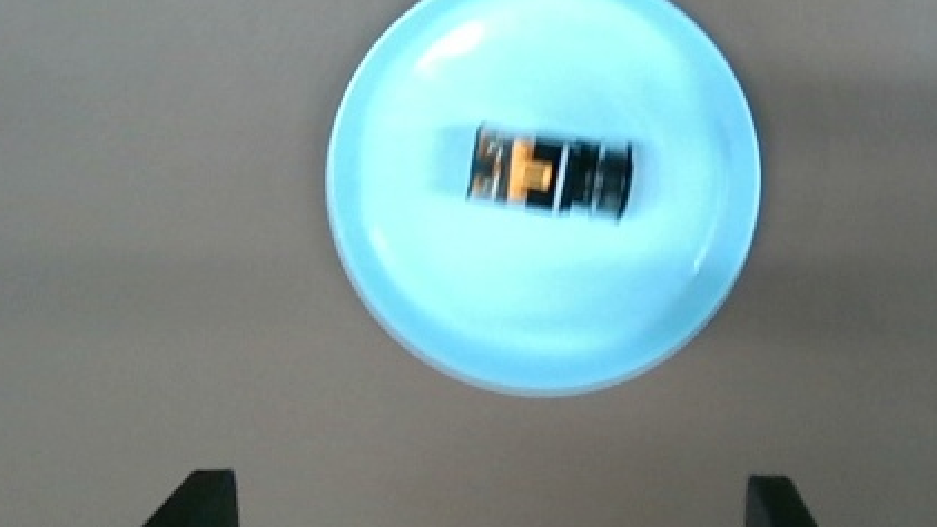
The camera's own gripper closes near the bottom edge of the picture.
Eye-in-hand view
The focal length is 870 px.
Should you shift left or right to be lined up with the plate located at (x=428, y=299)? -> That's left.
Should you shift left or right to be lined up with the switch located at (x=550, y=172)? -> That's right.
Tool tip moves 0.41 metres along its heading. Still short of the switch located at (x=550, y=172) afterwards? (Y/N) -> N.
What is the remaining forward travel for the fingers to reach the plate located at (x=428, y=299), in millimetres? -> That'd be 228 millimetres.
